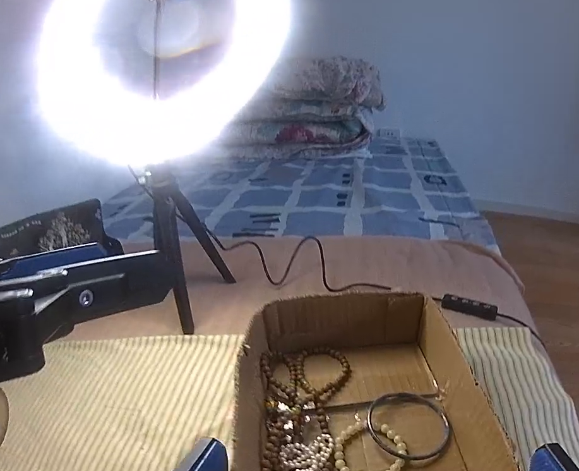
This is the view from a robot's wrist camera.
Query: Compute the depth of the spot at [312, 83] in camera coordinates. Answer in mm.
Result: 1060 mm, roughly.
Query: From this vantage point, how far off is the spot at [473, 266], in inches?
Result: The camera is 21 in from the spot at [473, 266].
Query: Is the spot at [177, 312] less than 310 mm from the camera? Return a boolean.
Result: false
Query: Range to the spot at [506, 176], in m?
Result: Somewhere near 1.53 m.
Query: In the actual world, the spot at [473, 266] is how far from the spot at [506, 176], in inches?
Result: Best guess: 49 in.
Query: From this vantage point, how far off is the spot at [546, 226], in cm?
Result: Roughly 146 cm.
